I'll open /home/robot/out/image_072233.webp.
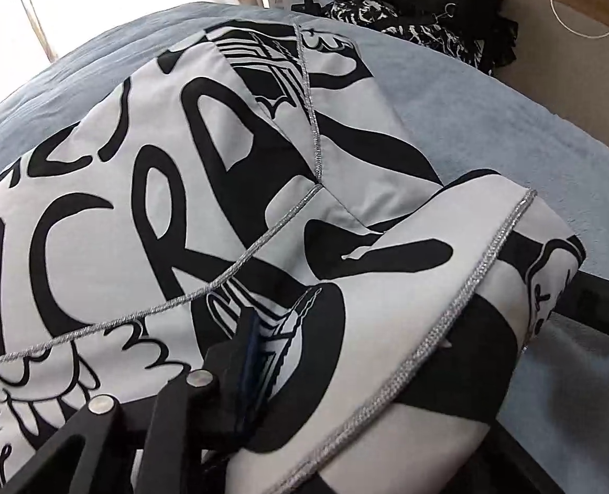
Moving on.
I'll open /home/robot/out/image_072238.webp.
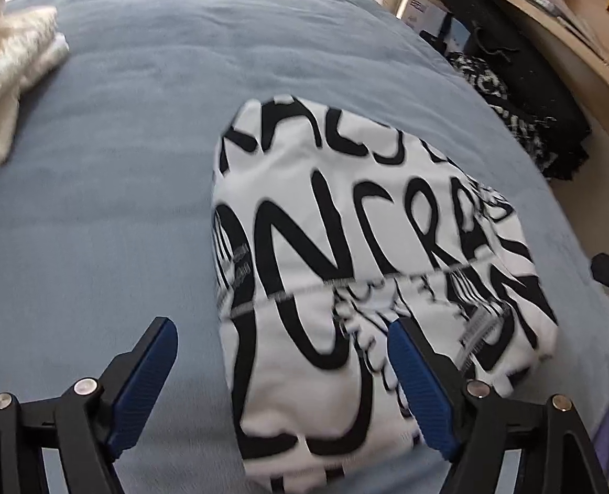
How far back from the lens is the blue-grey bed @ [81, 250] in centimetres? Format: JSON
{"estimate_cm": 25.7}
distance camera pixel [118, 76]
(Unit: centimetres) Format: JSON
{"estimate_cm": 38.0}
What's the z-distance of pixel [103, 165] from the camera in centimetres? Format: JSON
{"estimate_cm": 30.5}
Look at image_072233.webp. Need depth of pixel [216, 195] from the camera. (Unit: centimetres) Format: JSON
{"estimate_cm": 14.3}
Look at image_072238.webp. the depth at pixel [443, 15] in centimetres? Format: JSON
{"estimate_cm": 85.3}
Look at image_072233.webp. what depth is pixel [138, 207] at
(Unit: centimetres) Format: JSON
{"estimate_cm": 14.0}
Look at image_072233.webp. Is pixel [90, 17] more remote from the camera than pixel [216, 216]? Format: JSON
{"estimate": true}
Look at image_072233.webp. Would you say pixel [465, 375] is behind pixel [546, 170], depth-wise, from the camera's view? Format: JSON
{"estimate": false}
